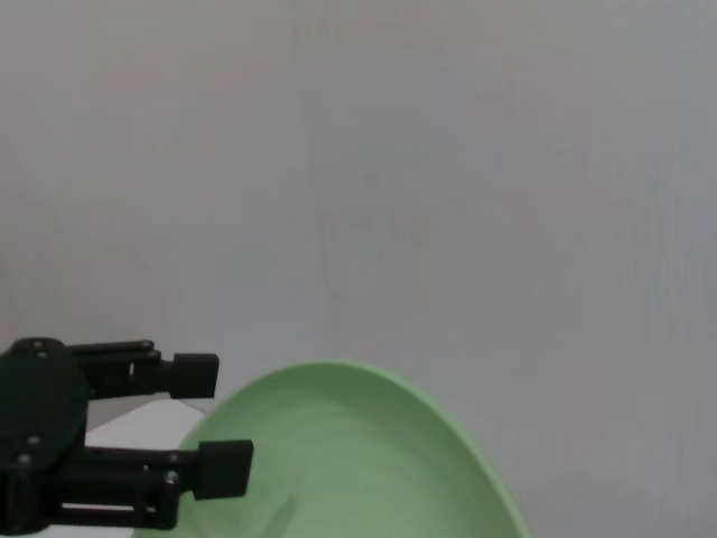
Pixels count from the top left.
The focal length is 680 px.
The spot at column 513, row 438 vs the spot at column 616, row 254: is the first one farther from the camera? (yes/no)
yes
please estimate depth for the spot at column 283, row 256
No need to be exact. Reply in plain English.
I'd say 51 cm.
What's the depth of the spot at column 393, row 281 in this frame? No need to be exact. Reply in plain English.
Around 46 cm.
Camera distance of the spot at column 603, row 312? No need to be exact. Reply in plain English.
Its depth is about 39 cm.
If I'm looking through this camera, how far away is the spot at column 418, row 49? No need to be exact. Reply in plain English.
The depth is 40 cm.
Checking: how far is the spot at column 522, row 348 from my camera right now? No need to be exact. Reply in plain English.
Its depth is about 42 cm.
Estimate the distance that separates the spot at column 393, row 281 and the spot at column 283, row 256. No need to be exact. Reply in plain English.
Looks like 9 cm.
